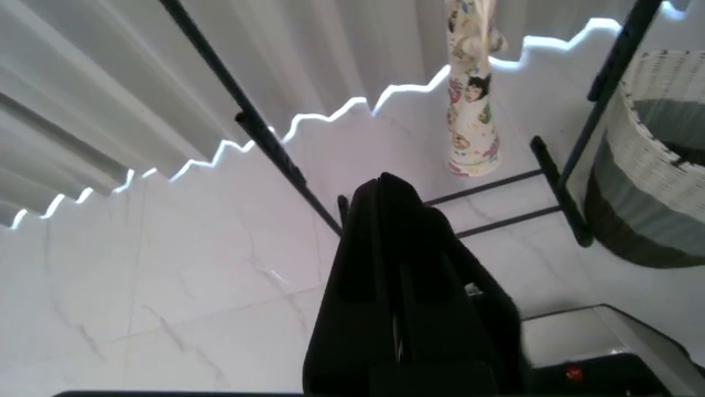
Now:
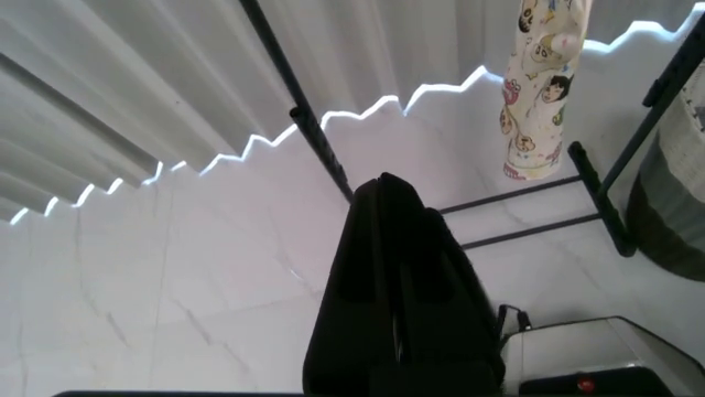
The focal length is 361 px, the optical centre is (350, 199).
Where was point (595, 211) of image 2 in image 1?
[556, 203]
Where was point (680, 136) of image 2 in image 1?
[621, 129]
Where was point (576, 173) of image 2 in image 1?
[538, 167]
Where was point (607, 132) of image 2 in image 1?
[566, 127]
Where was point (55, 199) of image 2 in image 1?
[23, 211]
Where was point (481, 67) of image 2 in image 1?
[447, 67]
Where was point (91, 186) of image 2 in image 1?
[61, 196]
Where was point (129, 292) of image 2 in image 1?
[101, 302]
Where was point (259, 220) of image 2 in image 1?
[231, 224]
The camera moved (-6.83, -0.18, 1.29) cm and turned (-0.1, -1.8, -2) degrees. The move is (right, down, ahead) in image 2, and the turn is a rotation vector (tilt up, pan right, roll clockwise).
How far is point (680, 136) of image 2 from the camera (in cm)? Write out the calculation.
Match in image 1: (621, 129)
Lens distortion: small
Corrected for the turn = (621, 129) rotated by (0.1, 1.8, 2) degrees = (642, 137)
Shift in x = 642 − 680 = -38 px
Pixels from centre = 642 − 350 = 292 px
Depth = (focal length × move right − pixels from centre × move ahead) / shift = (361 × (-6.83) − 292 × 1.29) / (-38) = (-2465.63 − 376.68) / (-38) = -2842.31 / (-38) = 74.8 cm
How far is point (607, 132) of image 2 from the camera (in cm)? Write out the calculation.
Match in image 1: (566, 127)
Lens distortion: small
Corrected for the turn = (566, 127) rotated by (0.1, 1.8, 2) degrees = (584, 133)
Shift in x = 584 − 607 = -23 px
Pixels from centre = 584 − 350 = 234 px
Depth = (focal length × move right − pixels from centre × move ahead) / shift = (361 × (-6.83) − 234 × 1.29) / (-23) = (-2465.63 − 301.86) / (-23) = -2767.49 / (-23) = 120.3 cm
